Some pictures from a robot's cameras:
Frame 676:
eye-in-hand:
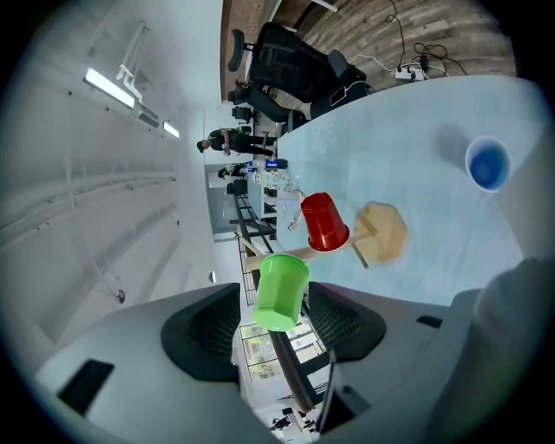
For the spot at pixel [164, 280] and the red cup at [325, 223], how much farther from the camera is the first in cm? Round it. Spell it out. three hundred twelve centimetres
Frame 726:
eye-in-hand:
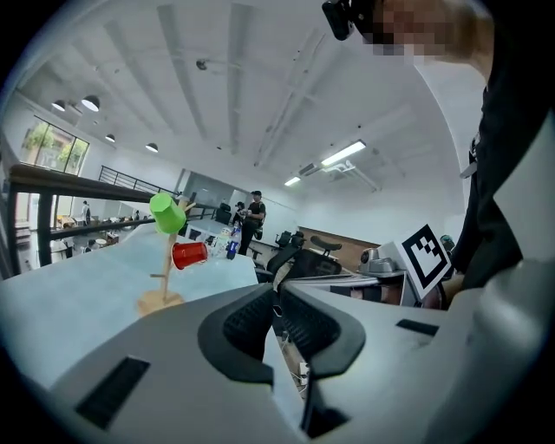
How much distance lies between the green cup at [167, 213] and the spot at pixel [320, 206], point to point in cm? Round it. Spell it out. five hundred forty-eight centimetres
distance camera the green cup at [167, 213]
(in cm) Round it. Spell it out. twenty-two centimetres
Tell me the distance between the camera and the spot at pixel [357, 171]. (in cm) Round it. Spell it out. two hundred sixty centimetres
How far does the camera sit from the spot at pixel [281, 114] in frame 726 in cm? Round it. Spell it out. two hundred forty-six centimetres
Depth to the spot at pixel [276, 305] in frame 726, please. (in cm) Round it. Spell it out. one hundred six centimetres
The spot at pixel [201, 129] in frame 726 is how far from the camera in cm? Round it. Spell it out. four hundred twenty centimetres
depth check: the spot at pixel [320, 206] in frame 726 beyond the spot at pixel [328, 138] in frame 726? yes
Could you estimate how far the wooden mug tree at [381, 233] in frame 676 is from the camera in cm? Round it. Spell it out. twenty-eight centimetres
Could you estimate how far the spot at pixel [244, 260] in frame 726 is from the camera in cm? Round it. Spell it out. one hundred seven centimetres
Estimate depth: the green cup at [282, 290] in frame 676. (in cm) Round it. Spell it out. thirteen centimetres
